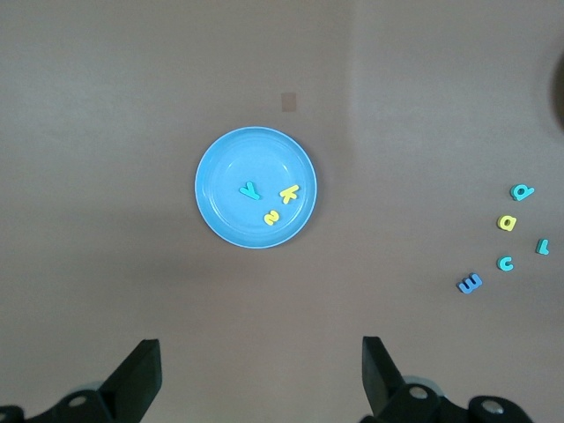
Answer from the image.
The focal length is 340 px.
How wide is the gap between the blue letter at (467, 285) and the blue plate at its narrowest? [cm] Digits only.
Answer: 28.9
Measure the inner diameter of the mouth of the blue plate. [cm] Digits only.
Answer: 18.7
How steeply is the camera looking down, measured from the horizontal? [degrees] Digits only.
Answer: 81
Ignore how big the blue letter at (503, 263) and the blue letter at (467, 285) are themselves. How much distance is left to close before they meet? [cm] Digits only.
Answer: 3.7
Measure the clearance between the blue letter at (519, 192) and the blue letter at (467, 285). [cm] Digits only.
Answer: 14.0
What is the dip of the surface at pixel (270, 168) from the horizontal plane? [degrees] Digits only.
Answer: 1
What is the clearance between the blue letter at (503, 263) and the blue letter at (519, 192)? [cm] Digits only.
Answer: 9.8
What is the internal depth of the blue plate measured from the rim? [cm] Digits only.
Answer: 1.7
